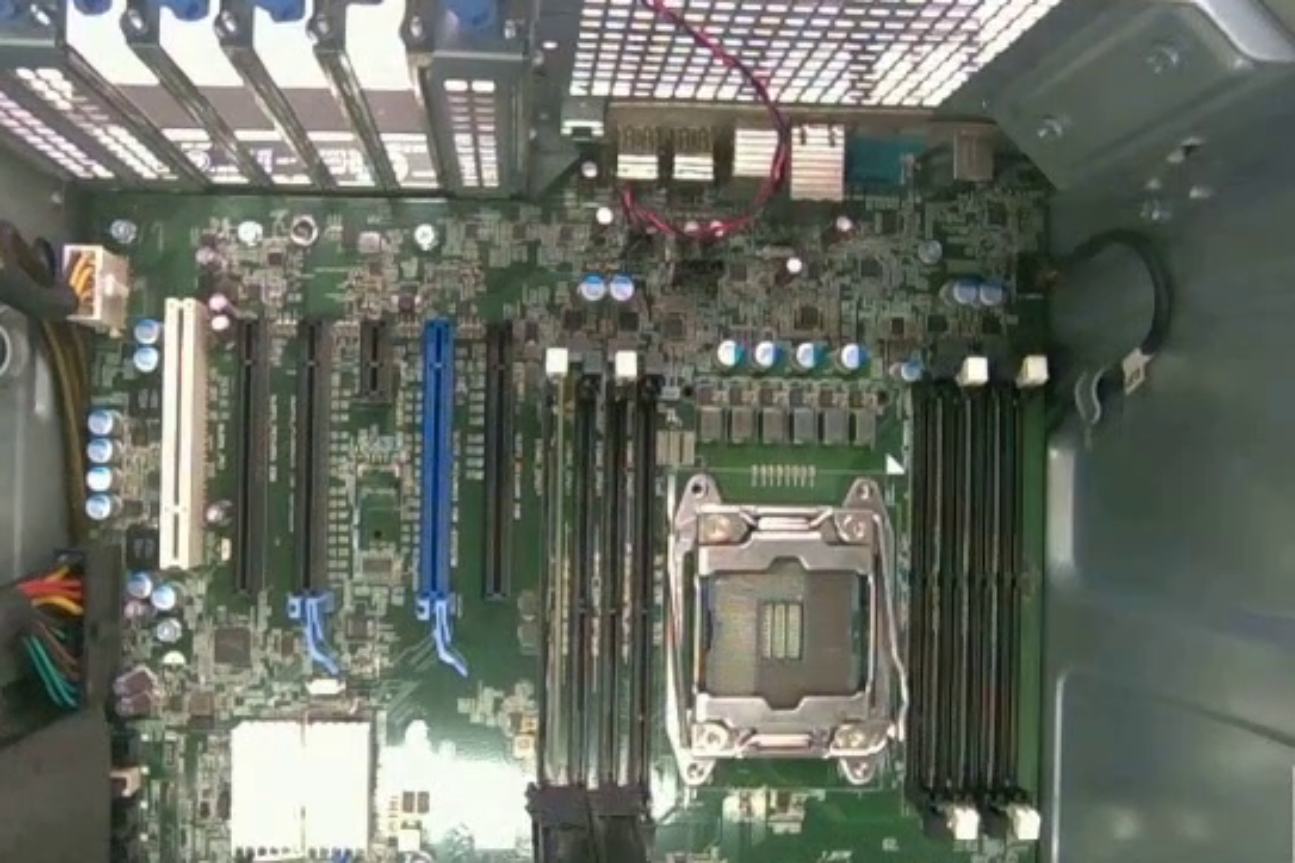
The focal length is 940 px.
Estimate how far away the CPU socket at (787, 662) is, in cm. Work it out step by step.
Actual size ~ 8.3 cm
Edges: (787, 506), (787, 754)
Apparent size = 754 - 506 = 248 px
Depth = focal length * actual size / apparent size = 940 * 8.3 / 248 = 31.5 cm
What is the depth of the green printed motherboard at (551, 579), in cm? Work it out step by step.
Actual size ~ 30.6 cm
Edges: (130, 588), (1041, 569)
Apparent size = sqrt((1041 - 130)**2 + (588 - 569)**2) = 911 px
Depth = focal length * actual size / apparent size = 940 * 30.6 / 911 = 31.6 cm
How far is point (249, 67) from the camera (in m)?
0.218
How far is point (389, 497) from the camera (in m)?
0.316
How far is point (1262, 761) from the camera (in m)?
0.230
